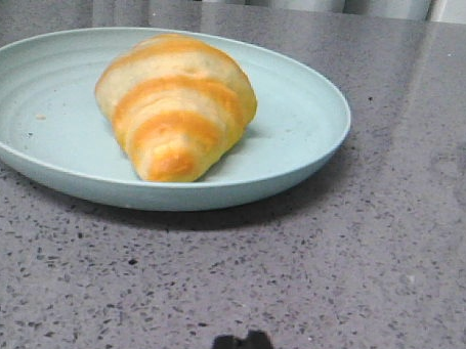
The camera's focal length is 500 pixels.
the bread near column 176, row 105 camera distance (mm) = 233
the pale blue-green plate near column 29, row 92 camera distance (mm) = 293
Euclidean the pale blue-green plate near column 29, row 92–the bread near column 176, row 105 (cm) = 11.4
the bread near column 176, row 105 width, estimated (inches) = 2.9
